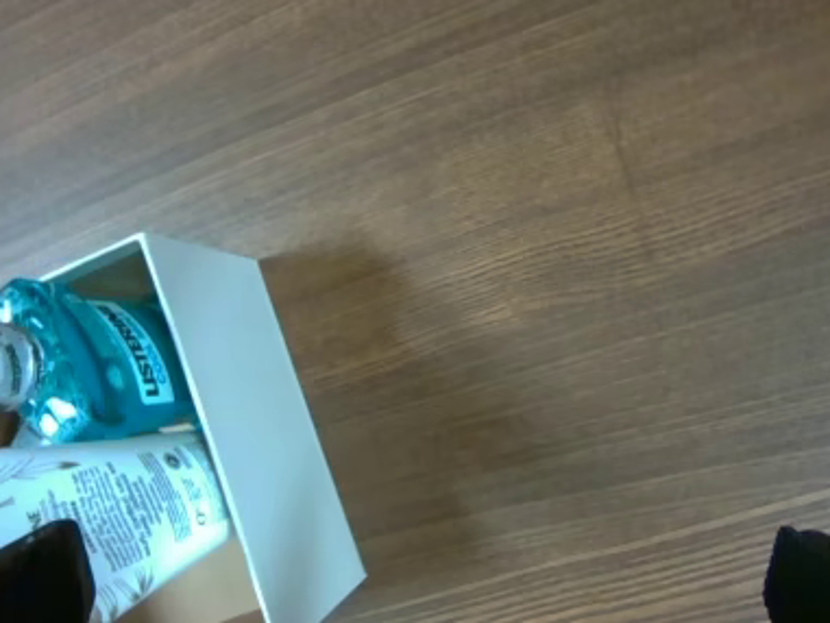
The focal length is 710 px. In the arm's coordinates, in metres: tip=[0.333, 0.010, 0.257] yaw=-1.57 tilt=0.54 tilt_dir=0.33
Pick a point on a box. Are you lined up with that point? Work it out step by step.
Box: at (238, 608)
Where the gripper would land: (552, 411)
Offset right in the picture ≈ -0.170 m
Offset up in the picture ≈ -0.112 m
Picture right, in the arm's axes = (cos(yaw), sin(yaw)) = (cos(-1.57), sin(-1.57)) = (0.001, -1.000)
Picture up, in the arm's axes = (-sin(yaw), cos(yaw)) = (1.000, 0.001)
Move = offset right × picture right + offset up × picture up = -0.170 × (0.001, -1.000) + (-0.112) × (1.000, 0.001) = (-0.112, 0.170) m
Goal = tip + move = (0.333, 0.010) + (-0.112, 0.170) = (0.221, 0.180) m
Length of the move = √((-0.112)² + 0.170²) = 0.204 m
Lined up (within 0.02 m)? 0.204 ≥ 0.02, so no
